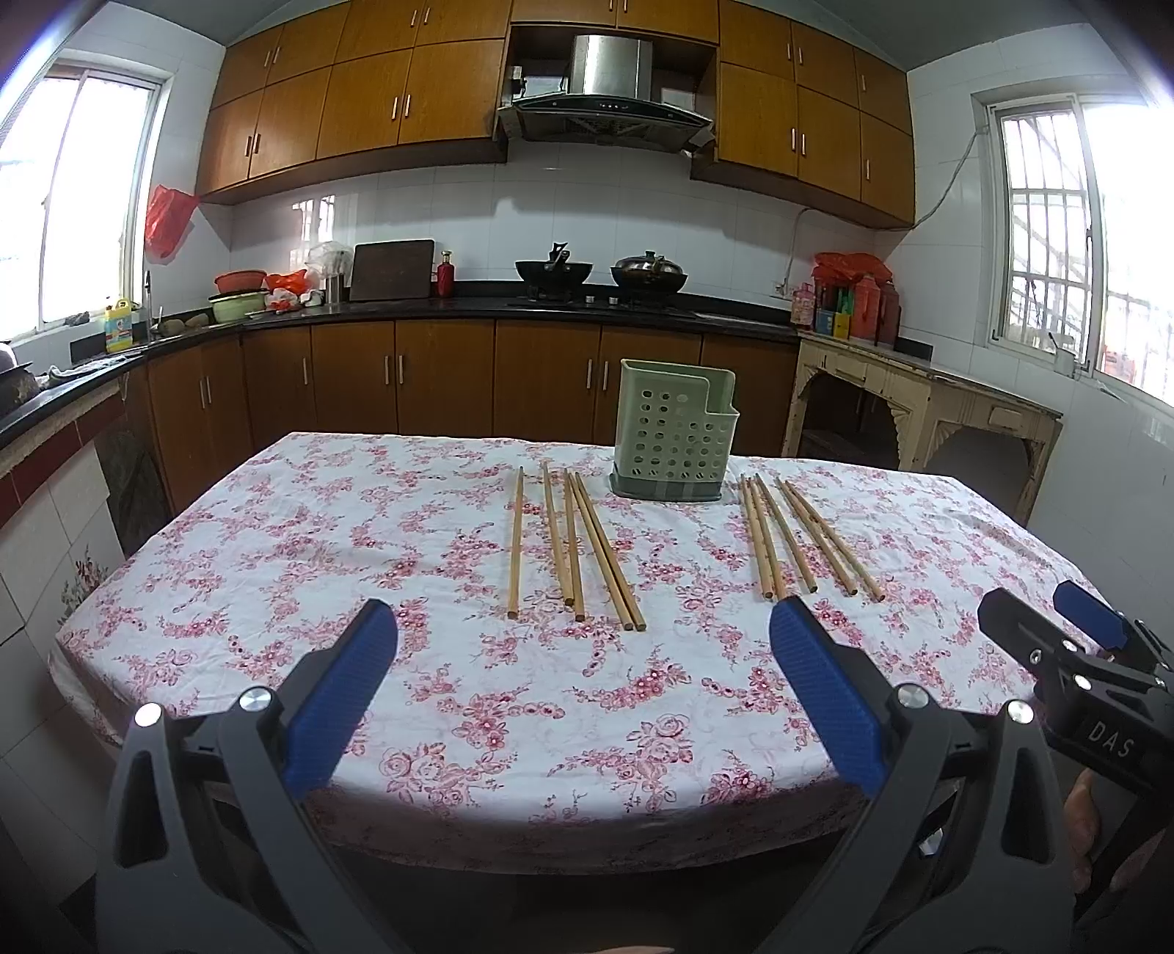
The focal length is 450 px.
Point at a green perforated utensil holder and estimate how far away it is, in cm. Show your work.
Pixel: (679, 419)
Edges: (617, 427), (732, 437)
Size in pixels = sqrt((732 - 617)**2 + (437 - 427)**2) = 115 px
Physical size ~ 13.1 cm
Distance = focal length * physical size / size in pixels = 450 * 13.1 / 115 = 51.3 cm
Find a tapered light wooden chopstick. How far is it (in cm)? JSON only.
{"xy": [792, 544], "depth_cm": 42.4}
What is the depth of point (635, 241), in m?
1.942
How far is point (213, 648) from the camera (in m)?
0.220
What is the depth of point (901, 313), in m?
1.804
